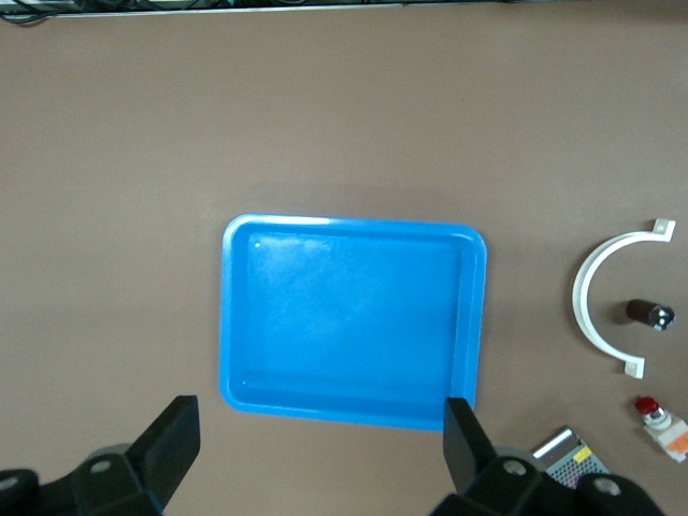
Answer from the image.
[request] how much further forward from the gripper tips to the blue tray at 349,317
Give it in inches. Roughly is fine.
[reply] The approach-axis offset between the TCP and the blue tray at 349,317 is 15 in.
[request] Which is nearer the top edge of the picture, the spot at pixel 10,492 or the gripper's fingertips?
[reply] The gripper's fingertips are nearer the top of the picture than the spot at pixel 10,492.
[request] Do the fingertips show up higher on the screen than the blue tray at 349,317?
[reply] No.
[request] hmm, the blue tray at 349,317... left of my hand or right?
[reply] Horizontally, the blue tray at 349,317 is offset from the gripper to the right.
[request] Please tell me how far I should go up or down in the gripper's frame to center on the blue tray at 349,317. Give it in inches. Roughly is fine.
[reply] In the gripper's frame, the vertical correction needed to align with the blue tray at 349,317 is 2 in down.
